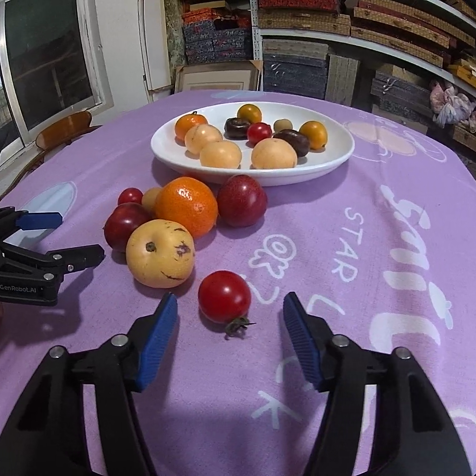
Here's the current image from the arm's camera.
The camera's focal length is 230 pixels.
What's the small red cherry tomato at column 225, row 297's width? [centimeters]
3.0 centimeters

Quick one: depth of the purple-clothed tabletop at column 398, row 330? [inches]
4.5 inches

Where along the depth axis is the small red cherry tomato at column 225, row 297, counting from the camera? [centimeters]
11.5 centimeters

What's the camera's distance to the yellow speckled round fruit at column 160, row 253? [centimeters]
12.6 centimeters

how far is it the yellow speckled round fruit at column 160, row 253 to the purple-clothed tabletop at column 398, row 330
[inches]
6.5 inches

